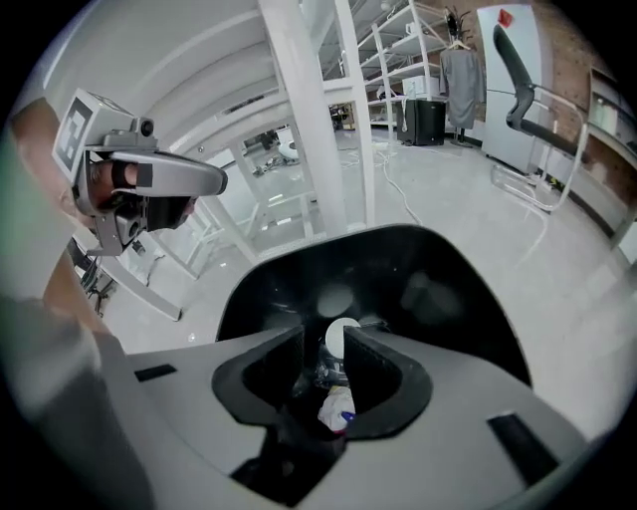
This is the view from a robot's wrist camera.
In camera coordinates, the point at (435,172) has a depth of 29.8in.
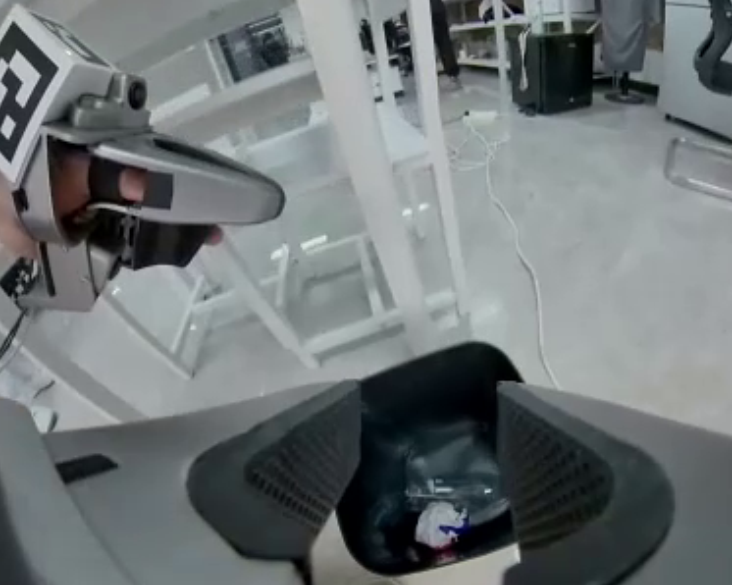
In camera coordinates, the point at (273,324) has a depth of 24.5in.
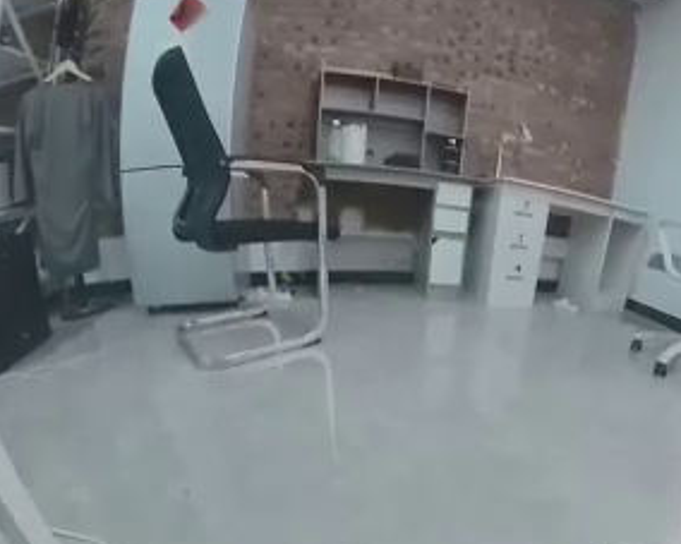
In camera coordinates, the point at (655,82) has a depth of 80.3in.
